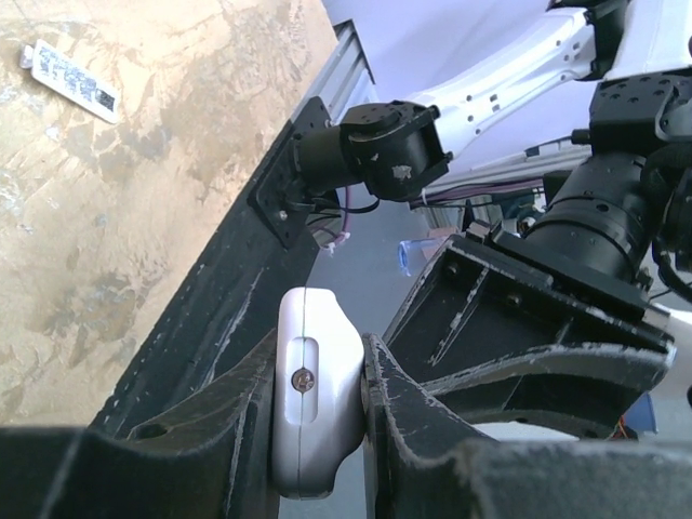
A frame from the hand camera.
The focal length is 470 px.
Compared to pixel (688, 142), how much farther from the lens is pixel (646, 37) (cm)? Roughly is fine.

Around 10 centimeters deeper.

Compared to pixel (55, 194), how much farther from the lens is pixel (158, 106) (cm)? Roughly is fine.

Around 7 centimeters deeper.

Compared to pixel (633, 341), how much farther from the lens is pixel (168, 115) (cm)? Roughly is fine.

Around 17 centimeters deeper.

